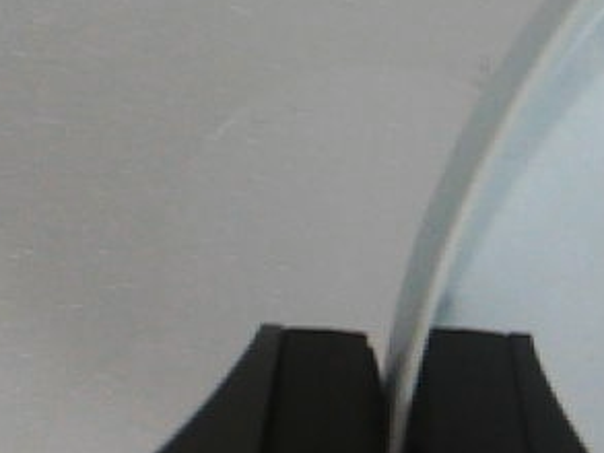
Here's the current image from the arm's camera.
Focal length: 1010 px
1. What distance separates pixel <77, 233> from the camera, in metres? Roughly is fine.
0.25 m
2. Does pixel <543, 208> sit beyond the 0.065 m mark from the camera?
yes
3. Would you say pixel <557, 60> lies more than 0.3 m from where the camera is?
no
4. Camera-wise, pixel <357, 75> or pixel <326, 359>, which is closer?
pixel <326, 359>
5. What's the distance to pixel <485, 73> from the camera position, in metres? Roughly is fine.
0.27 m
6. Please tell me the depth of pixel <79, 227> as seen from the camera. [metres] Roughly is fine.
0.25 m
